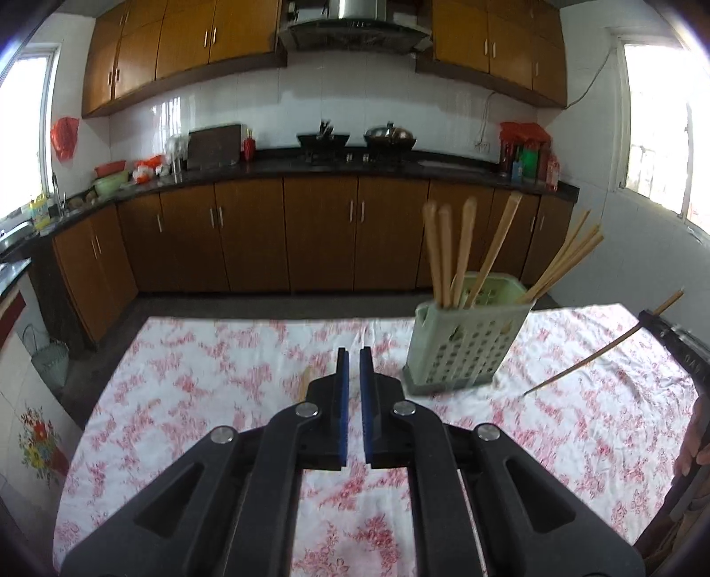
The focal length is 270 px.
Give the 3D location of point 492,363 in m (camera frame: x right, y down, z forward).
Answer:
(0.182, 0.097, 0.314)

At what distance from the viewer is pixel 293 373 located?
348 mm

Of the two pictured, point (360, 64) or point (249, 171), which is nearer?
point (249, 171)

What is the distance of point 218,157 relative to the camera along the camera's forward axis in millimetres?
1544

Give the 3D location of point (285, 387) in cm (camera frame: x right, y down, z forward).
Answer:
(-8.8, 12.5, 32.7)

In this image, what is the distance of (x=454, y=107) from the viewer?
155.3 cm

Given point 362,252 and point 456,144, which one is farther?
point 456,144

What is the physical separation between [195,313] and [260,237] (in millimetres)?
601

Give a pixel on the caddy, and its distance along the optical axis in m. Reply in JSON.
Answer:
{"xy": [462, 351], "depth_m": 0.286}

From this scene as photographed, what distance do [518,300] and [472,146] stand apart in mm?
1941

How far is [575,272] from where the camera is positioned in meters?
1.463

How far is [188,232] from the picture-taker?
52.12 inches

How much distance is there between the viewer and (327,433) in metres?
0.073

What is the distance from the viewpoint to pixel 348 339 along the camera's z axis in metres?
0.412

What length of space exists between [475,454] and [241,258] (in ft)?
5.095

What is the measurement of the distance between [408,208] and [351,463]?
1.325m

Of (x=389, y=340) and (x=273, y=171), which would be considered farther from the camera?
(x=273, y=171)

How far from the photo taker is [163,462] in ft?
0.665
